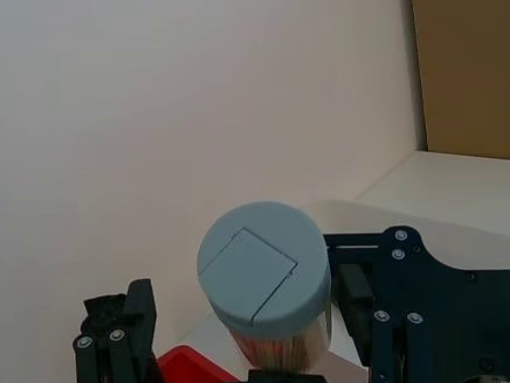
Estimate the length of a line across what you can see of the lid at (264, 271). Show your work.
Real size: about 4.8 cm
Edges: (197, 271), (329, 271)
Size in pixels = 329 - 197 = 132 px
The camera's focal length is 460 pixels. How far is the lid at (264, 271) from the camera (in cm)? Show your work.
Depth = focal length * real size / size in pixels = 460 * 4.8 / 132 = 16.7 cm
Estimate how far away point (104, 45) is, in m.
0.46
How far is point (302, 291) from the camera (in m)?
0.16
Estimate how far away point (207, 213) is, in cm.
56.8
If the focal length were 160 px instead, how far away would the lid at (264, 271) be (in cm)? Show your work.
Depth = focal length * real size / size in pixels = 160 * 4.8 / 132 = 5.8 cm
